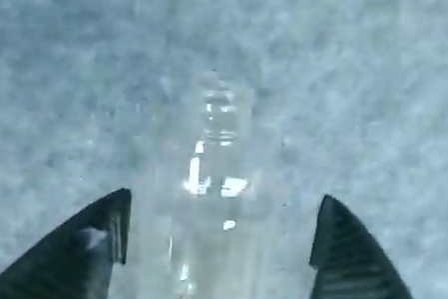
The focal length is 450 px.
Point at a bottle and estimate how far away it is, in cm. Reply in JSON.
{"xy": [205, 215], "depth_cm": 16.2}
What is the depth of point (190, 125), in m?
0.15
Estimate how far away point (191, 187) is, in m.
0.16
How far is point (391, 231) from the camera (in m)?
0.16
